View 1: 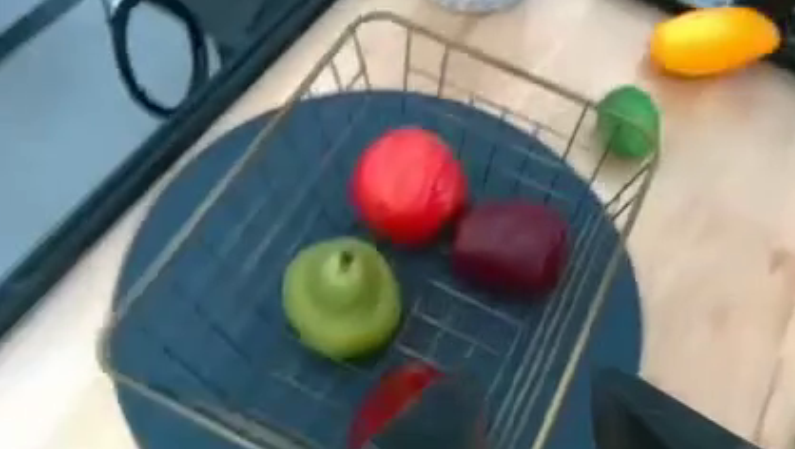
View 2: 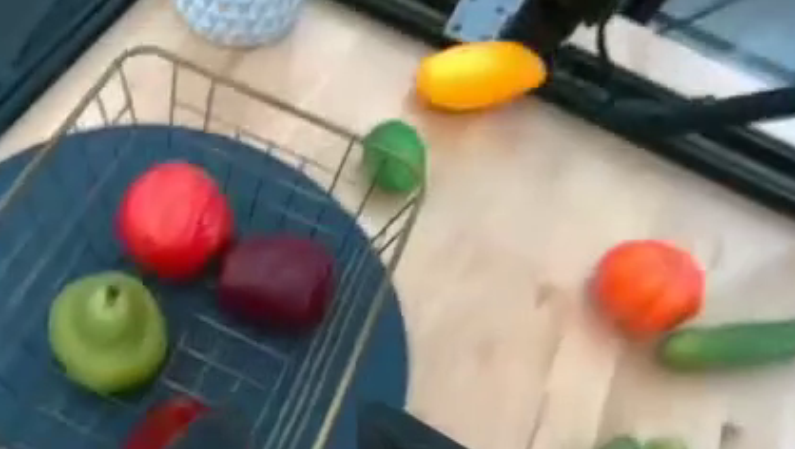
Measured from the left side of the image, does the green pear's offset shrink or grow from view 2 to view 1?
Grow.
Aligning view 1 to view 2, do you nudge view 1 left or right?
Left.
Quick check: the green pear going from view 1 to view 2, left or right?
Left.
